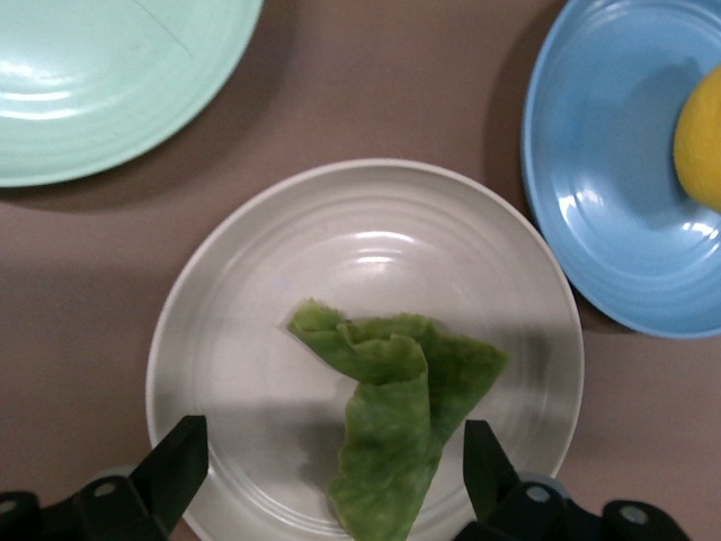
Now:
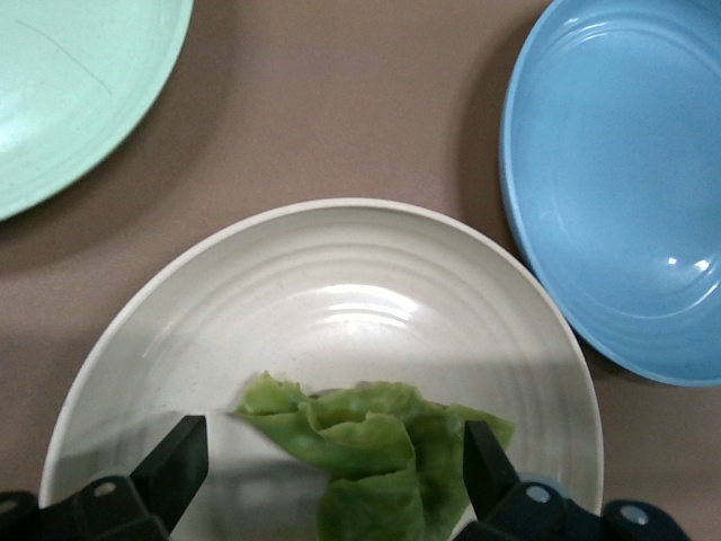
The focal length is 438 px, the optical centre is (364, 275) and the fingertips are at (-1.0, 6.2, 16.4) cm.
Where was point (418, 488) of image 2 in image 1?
[428, 395]
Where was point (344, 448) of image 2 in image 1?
[371, 361]
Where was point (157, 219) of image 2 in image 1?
[226, 167]
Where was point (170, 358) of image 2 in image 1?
[236, 283]
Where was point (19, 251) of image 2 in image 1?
[120, 189]
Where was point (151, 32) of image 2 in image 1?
[227, 3]
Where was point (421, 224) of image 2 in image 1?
[448, 184]
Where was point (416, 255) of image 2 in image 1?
[441, 210]
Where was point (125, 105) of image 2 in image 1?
[205, 69]
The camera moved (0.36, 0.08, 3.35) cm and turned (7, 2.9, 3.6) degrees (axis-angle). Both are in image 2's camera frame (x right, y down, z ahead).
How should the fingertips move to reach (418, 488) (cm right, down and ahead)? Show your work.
Match in image 1: (428, 395)
Lens distortion: small
Corrected for the turn = (428, 395) rotated by (-7, -2.9, -3.6) degrees = (417, 450)
Disparity in y = 450 - 488 = -38 px
Pixels from centre = 450 - 275 = 175 px
Depth = (focal length × move down - pixels from centre × move ahead) / disparity = (438 × 0.08 - 175 × 3.35) / (-38) = (35.04 - 586.25) / (-38) = -551.21 / (-38) = 14.5 cm
Right of the camera = (x - centre x) × depth / focal length = (418 - 364) × 14.5 / 438 = 1.8 cm
Down from the camera = (y - centre y) × depth / focal length = (488 - 275) × 14.5 / 438 = 7.1 cm
Offset = (right, down, depth) - fingertips = (1.8, 7.1, 14.5) - (-1.0, 6.2, 16.4) = (2.8, 0.9, -1.9) cm
Between the fingers? maybe
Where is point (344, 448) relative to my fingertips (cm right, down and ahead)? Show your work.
Match in image 1: (371, 361)
Lens distortion: small
Corrected for the turn = (371, 361) rotated by (-7, -2.9, -3.6) degrees = (356, 418)
Disparity in y = 418 - 448 = -30 px
Pixels from centre = 418 - 275 = 143 px
Depth = (focal length × move down - pixels from centre × move ahead) / disparity = (438 × 0.08 - 143 × 3.35) / (-30) = (35.04 - 479.05) / (-30) = -444.01 / (-30) = 14.8 cm
Right of the camera = (x - centre x) × depth / focal length = (344 - 364) × 14.8 / 438 = -0.7 cm
Down from the camera = (y - centre y) × depth / focal length = (448 - 275) × 14.8 / 438 = 5.8 cm
Offset = (right, down, depth) - fingertips = (-0.7, 5.8, 14.8) - (-1.0, 6.2, 16.4) = (0.3, -0.4, -1.6) cm
Between the fingers? yes
